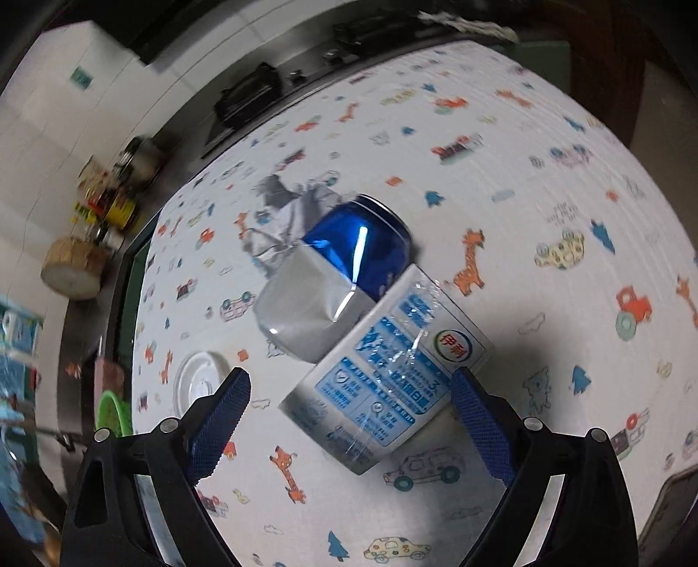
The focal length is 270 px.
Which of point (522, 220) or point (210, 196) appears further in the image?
point (210, 196)

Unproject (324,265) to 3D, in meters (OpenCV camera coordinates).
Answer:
(-0.015, -0.019, 0.167)

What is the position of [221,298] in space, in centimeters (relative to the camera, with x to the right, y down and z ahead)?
(-14.6, 0.2, 28.8)

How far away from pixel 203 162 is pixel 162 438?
0.700m

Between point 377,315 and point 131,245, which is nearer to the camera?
point 377,315

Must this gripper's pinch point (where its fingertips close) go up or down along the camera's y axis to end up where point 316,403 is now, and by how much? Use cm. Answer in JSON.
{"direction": "down", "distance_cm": 1.9}

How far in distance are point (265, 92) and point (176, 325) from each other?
65.2 centimetres

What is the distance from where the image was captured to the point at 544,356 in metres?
0.138

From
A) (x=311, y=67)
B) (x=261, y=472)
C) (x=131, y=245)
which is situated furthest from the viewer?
(x=131, y=245)

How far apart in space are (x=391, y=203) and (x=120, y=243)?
40.18 inches

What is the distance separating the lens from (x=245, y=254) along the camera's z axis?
294mm

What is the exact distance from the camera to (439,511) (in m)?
0.130

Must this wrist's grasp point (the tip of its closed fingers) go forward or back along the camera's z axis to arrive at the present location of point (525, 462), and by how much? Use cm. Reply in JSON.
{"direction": "back", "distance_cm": 7.9}

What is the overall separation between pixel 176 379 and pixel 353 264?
0.270 metres

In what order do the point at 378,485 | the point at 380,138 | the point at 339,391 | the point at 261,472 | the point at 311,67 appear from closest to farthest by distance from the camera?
the point at 339,391, the point at 378,485, the point at 261,472, the point at 380,138, the point at 311,67

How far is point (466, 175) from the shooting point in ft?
0.672

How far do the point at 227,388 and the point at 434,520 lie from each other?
0.161 m

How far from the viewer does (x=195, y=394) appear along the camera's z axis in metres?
0.258

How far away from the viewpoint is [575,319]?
0.133m

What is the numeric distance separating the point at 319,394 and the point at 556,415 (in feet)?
0.494

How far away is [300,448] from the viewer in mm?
188

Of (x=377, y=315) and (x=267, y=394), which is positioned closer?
(x=377, y=315)

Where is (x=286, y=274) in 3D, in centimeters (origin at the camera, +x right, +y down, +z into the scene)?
(-4.1, -1.5, 17.3)

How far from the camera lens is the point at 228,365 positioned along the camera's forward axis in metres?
0.249

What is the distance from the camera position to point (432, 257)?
0.640 ft

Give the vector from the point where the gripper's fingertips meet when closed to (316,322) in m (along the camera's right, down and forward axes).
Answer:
(-0.020, -0.021, 0.031)

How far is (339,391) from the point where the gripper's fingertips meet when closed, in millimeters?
13
